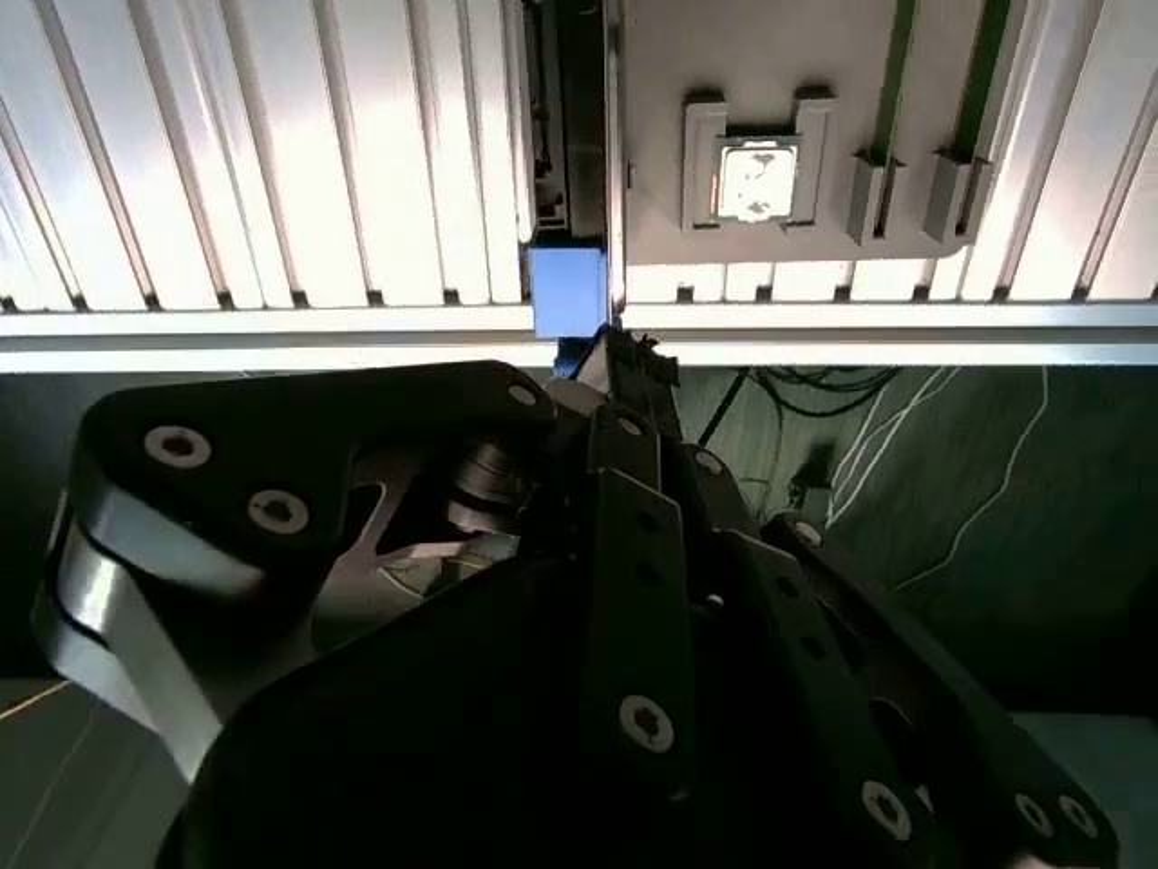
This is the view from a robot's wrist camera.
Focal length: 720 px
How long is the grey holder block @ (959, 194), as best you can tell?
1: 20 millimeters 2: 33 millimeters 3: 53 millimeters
2
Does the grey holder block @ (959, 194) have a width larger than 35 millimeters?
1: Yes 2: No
2
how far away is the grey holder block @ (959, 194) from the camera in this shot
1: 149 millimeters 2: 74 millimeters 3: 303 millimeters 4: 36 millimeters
3
